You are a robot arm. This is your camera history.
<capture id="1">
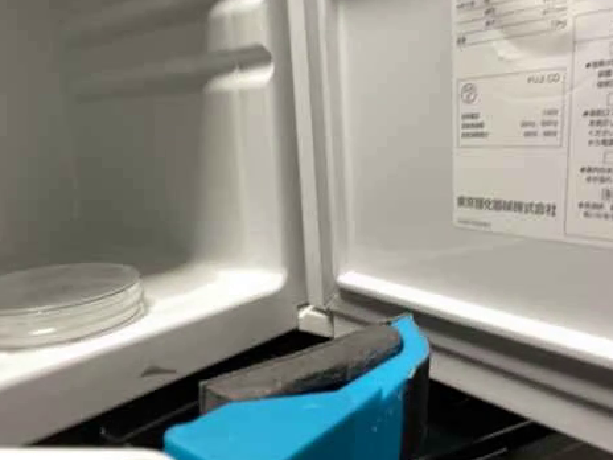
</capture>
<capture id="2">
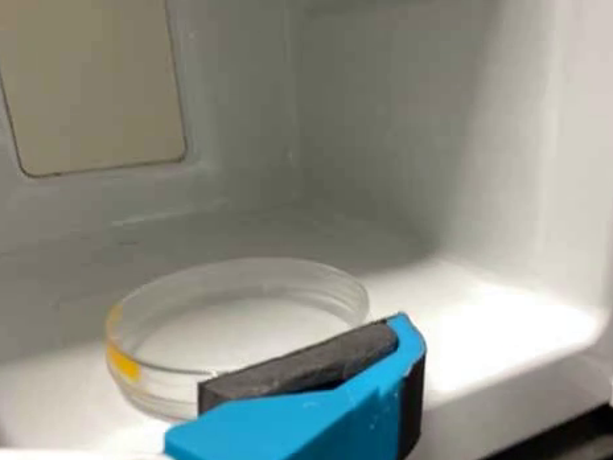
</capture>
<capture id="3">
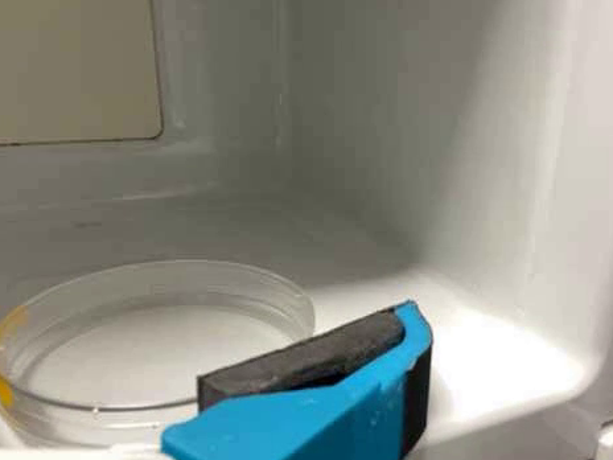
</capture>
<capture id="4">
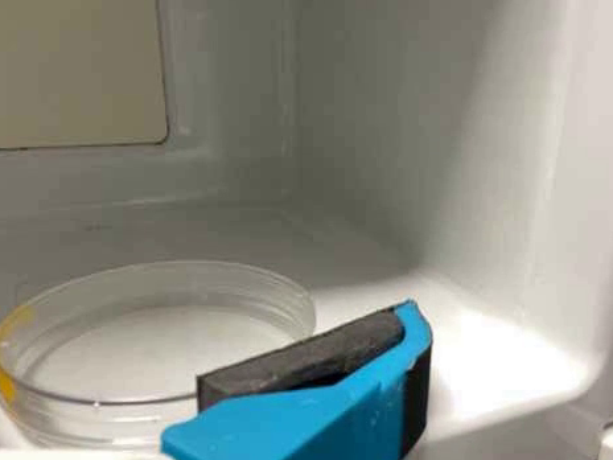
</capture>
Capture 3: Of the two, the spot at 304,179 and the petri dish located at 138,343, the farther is the spot at 304,179.
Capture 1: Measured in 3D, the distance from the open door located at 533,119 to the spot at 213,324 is 214 millimetres.
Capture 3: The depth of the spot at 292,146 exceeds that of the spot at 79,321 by 204 millimetres.
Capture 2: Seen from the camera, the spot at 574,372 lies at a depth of 228 millimetres.
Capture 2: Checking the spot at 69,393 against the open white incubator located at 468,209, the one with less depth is the spot at 69,393.
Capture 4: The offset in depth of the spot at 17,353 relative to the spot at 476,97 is -46 millimetres.
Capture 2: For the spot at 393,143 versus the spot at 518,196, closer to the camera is the spot at 518,196.
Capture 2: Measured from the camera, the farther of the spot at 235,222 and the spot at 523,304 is the spot at 235,222.
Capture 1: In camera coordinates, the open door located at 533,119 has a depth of 240 millimetres.
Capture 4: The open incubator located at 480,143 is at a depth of 236 millimetres.
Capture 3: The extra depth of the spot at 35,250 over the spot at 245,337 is 100 millimetres.
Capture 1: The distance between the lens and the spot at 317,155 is 358 millimetres.
